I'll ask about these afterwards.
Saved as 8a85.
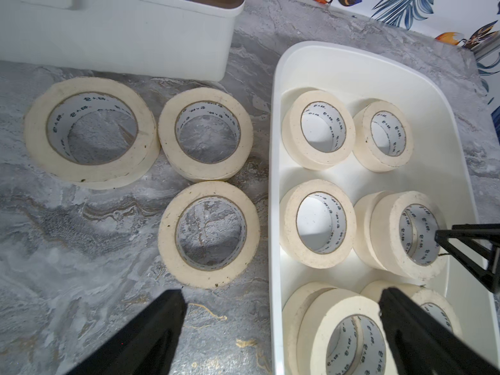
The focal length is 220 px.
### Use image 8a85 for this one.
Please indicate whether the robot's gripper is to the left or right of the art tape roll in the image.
right

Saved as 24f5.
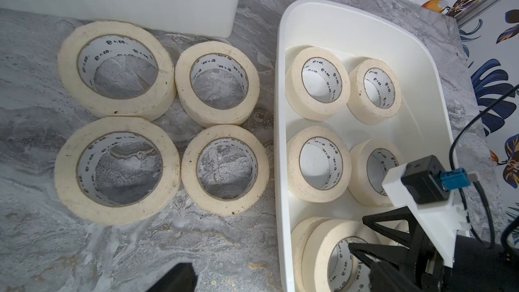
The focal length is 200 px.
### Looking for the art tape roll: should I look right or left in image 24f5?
left

